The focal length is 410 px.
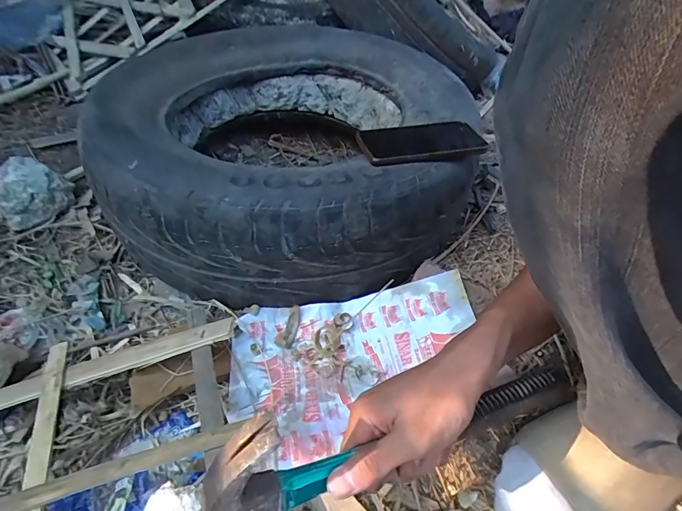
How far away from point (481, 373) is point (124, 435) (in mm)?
380

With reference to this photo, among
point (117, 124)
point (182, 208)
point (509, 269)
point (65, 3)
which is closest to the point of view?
point (182, 208)

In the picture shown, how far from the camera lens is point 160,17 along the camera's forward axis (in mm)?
1092

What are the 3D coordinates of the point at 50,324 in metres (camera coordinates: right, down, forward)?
(-0.395, 0.094, 0.554)

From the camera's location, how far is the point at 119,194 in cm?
48.2

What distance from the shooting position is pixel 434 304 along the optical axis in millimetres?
533

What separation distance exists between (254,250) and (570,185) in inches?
14.54

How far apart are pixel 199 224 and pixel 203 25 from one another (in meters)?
0.81

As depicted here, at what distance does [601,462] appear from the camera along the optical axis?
35.8cm

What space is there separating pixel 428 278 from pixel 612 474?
274 mm

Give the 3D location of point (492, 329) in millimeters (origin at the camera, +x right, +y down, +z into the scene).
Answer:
(119, 58, 320)

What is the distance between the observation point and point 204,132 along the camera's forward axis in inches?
31.15

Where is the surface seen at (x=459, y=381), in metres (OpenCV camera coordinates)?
(0.085, 0.090, 0.292)

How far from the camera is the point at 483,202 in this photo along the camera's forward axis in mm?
745

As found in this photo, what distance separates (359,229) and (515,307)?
0.20 m

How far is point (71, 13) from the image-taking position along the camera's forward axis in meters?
1.33

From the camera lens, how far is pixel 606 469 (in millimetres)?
353

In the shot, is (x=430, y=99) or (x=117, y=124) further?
(x=430, y=99)

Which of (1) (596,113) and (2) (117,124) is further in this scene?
(2) (117,124)

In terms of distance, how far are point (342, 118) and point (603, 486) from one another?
28.73 inches

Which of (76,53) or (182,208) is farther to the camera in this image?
(76,53)

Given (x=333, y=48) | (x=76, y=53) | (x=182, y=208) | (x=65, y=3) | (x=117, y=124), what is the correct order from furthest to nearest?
(x=65, y=3) > (x=76, y=53) > (x=333, y=48) > (x=117, y=124) > (x=182, y=208)

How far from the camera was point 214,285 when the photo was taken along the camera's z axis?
51.6 cm
